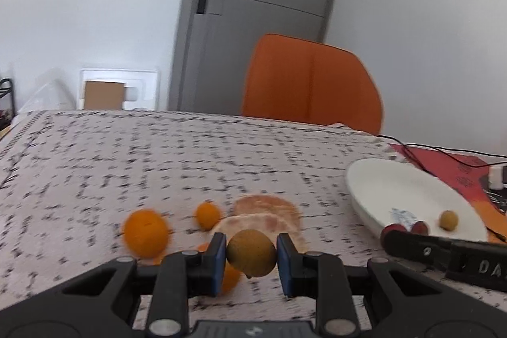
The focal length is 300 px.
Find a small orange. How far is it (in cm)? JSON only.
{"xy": [145, 230], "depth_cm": 21.3}
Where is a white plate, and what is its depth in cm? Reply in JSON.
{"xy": [388, 192], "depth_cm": 38.1}
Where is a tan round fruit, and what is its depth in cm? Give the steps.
Position in the image: (250, 249)
Endpoints: (231, 238), (273, 268)
Size in pixels = √((273 − 231)² + (268 − 238)²) = 52 px
True size ≈ 2.5 cm
Depth = focal length × true size / size in pixels = 300 × 2.5 / 52 = 14.4 cm
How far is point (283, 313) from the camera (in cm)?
20.4
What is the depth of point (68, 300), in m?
0.06
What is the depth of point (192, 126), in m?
0.47
